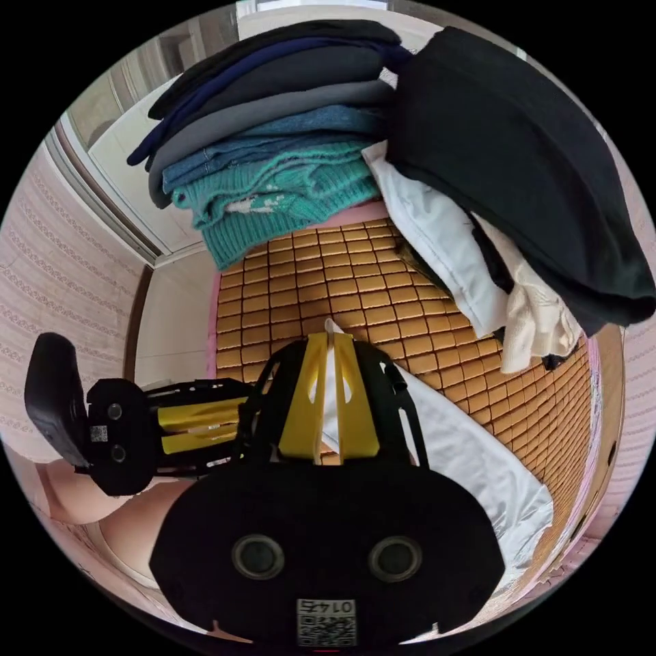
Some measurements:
(1) Depth reading at the point at (331, 439)?
Solution: 0.22 m
(2) Along the viewing direction, how far away is the point at (331, 460)?
Solution: 0.22 m
(3) How far apart, point to point, are the point at (331, 460) and the point at (331, 439)?
Solution: 0.03 m
